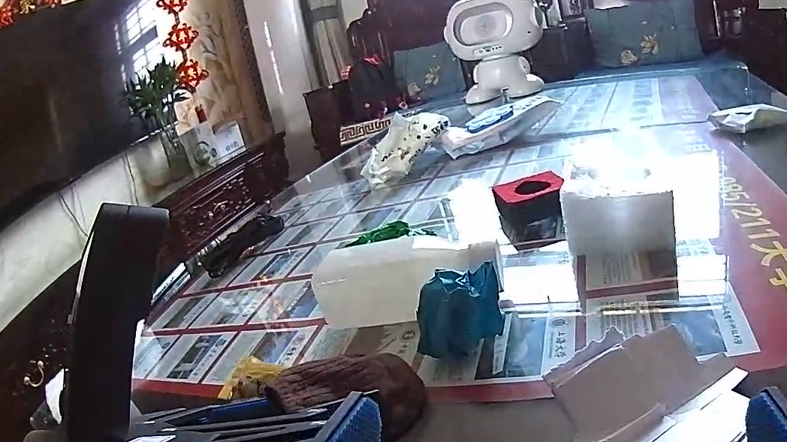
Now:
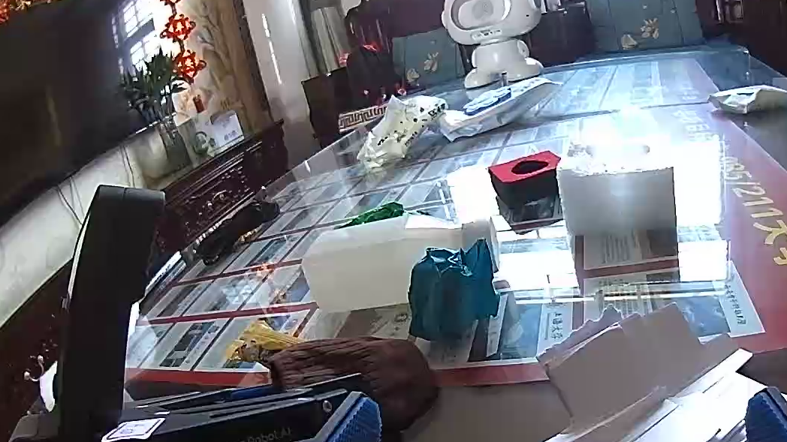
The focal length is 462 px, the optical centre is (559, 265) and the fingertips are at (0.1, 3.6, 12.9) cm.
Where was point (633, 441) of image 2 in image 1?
out of view
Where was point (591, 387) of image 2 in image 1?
[595, 404]
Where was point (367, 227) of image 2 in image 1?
[375, 246]
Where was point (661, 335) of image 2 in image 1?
[662, 355]
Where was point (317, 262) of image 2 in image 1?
[325, 280]
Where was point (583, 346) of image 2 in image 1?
[587, 365]
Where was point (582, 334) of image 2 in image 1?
[586, 354]
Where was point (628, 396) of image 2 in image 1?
[631, 413]
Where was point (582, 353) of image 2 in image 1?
[586, 372]
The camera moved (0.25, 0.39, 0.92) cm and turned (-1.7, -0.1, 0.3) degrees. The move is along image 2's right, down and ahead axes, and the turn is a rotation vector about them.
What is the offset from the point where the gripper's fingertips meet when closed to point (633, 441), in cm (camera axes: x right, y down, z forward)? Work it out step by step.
In image 1: out of view, so can't triangulate
Depth ≈ 17.5 cm
Right of the camera ≈ 3.0 cm
Down from the camera ≈ 7.1 cm
Offset = (right, down, depth) - fingertips = (3.0, 7.1, 17.5) - (0.1, 3.6, 12.9) = (2.9, 3.5, 4.6) cm
Between the fingers? no
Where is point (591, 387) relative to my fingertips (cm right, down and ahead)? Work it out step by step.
In image 1: (595, 404)
Lens distortion: small
With the camera's turn undone = (595, 404) rotated by (1.7, 0.1, -0.3) degrees = (596, 389)
Disparity in x = 596 - 591 = 5 px, too small to triangulate
Depth ≈ 18.7 cm
Right of the camera ≈ 1.3 cm
Down from the camera ≈ 5.1 cm
Offset = (right, down, depth) - fingertips = (1.3, 5.1, 18.7) - (0.1, 3.6, 12.9) = (1.2, 1.5, 5.8) cm
Between the fingers? no
